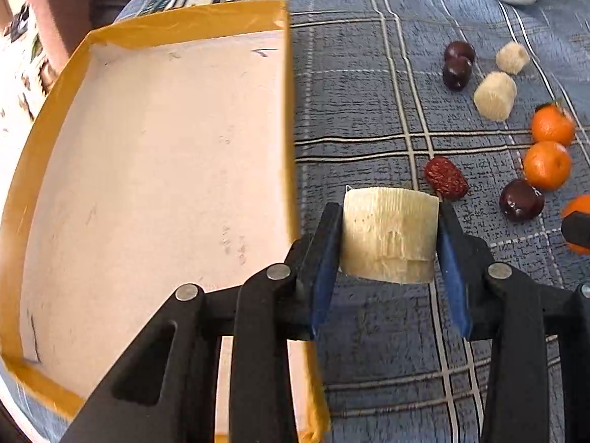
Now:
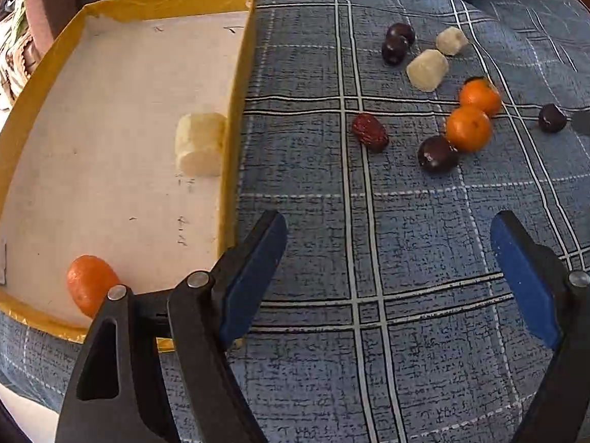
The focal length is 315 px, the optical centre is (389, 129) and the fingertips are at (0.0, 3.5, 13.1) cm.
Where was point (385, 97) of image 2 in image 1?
[454, 131]
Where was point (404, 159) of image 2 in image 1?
[483, 206]
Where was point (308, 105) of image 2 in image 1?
[369, 148]
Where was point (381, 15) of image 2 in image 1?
[433, 30]
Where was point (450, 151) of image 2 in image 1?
[534, 196]
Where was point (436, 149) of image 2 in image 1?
[520, 196]
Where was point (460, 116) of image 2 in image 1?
[541, 153]
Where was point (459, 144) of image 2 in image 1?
[541, 185]
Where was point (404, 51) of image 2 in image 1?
[468, 74]
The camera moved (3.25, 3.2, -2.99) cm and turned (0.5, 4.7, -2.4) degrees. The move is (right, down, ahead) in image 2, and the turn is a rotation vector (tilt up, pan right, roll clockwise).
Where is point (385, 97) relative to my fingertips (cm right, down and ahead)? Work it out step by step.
Same point in image 1: (454, 131)
Lens distortion: small
With the camera's turn undone = (454, 131) rotated by (-0.5, -4.7, 2.4) degrees = (427, 136)
Shift in x = 427 - 385 = 42 px
Pixels from centre = 427 - 389 = 38 px
Depth = (focal length * move right - pixels from centre * move ahead) / shift = (315 * 3.25 - 38 * (-2.99)) / 42 = (1023.75 - (-113.62)) / 42 = 1137.37 / 42 = 27.1 cm
Right of the camera = (x - centre x) * depth / focal length = (385 - 389) * 27.1 / 315 = -0.3 cm
Down from the camera = (y - centre y) * depth / focal length = (97 - 129) * 27.1 / 315 = -2.8 cm
Offset = (right, down, depth) - fingertips = (-0.3, -2.8, 27.1) - (0.0, 3.5, 13.1) = (-0.3, -6.3, 14.0) cm
Between the fingers? no
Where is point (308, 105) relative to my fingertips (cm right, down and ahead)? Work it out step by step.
Same point in image 1: (369, 148)
Lens distortion: small
With the camera's turn undone = (369, 148) rotated by (-0.5, -4.7, 2.4) degrees = (342, 150)
Shift in y = 150 - 105 = 45 px
Pixels from centre = 150 - 129 = 21 px
Depth = (focal length * move down - pixels from centre * move ahead) / shift = (315 * 3.2 - 21 * (-2.99)) / 45 = (1008 - (-62.79)) / 45 = 1070.79 / 45 = 23.8 cm
Right of the camera ≈ -6.3 cm
Down from the camera ≈ -1.8 cm
Offset = (right, down, depth) - fingertips = (-6.3, -1.8, 23.8) - (0.0, 3.5, 13.1) = (-6.3, -5.3, 10.7) cm
Between the fingers? no
